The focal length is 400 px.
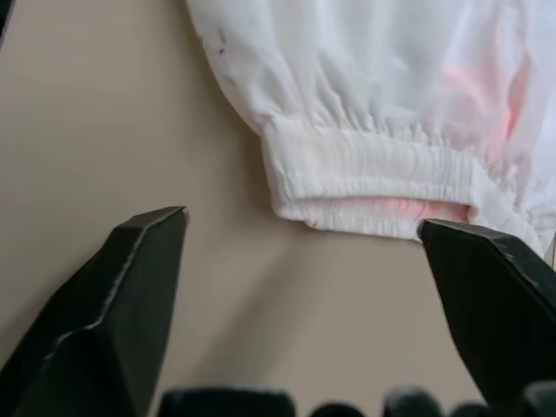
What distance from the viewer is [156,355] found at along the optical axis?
0.075 meters

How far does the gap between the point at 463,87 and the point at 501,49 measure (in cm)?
3.2

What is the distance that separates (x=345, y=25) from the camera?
4.76 inches

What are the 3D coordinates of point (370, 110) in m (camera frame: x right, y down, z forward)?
(0.030, -0.031, 0.127)

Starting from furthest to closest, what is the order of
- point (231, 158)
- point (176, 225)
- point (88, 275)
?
point (231, 158), point (176, 225), point (88, 275)

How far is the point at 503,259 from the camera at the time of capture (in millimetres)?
68

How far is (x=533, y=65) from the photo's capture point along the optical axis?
177mm

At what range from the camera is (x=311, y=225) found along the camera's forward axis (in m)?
0.136

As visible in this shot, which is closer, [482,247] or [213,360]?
[482,247]

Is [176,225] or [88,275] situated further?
[176,225]

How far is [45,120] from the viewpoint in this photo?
0.317 ft

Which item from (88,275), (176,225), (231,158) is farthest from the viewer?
(231,158)

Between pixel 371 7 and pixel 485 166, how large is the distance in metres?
0.080

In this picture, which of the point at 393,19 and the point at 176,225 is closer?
the point at 176,225

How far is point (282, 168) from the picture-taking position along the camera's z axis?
108 mm

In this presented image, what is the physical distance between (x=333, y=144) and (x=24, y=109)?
81 millimetres

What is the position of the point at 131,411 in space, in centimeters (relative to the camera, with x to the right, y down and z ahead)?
(-2.4, 3.3, 6.5)

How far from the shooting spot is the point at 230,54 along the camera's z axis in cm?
11.0

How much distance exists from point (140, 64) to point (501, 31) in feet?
0.479

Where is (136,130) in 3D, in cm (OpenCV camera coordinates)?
(-3.8, -2.1, 10.8)

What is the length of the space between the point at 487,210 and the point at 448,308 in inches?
3.65

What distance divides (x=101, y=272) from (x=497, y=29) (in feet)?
0.580

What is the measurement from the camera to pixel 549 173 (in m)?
0.189
